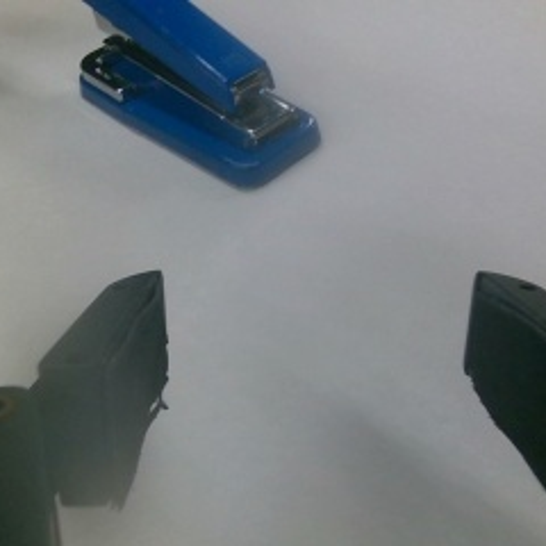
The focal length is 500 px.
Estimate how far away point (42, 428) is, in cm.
6.5
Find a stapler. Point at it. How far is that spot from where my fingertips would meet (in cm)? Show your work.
Where the fingertips would meet: pixel (311, 301), depth ~ 11.2 cm
Stapler: pixel (174, 78), depth ~ 21.9 cm
Forward = object depth - fingertip depth = 21.9 - 11.2 = 10.7 cm
Right of the fingertips ~ -5.2 cm
Down from the fingertips ~ -9.3 cm
Straight-line distance = sqrt(forward**2 + right**2 + down**2) = sqrt(10.7**2 + (-5.2)**2 + (-9.3)**2) = 15.1 cm
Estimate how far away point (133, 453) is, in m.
0.076
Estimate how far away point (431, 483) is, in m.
0.127
